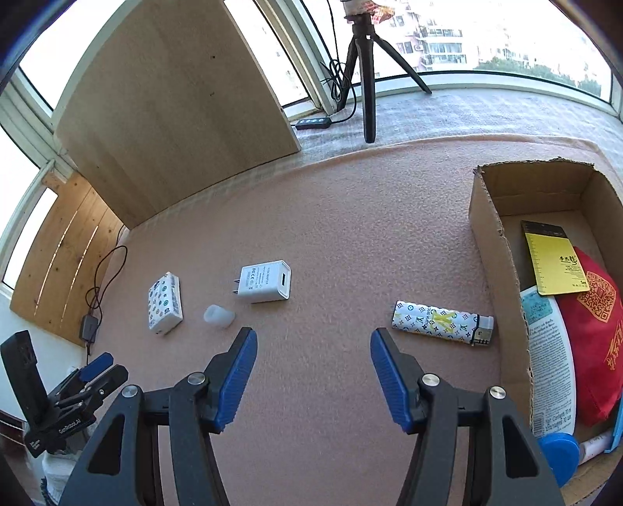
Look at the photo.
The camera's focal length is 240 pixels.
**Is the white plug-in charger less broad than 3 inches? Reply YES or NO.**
YES.

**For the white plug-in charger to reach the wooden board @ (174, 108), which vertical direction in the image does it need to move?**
Up.

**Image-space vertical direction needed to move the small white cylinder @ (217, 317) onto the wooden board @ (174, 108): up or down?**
Up.

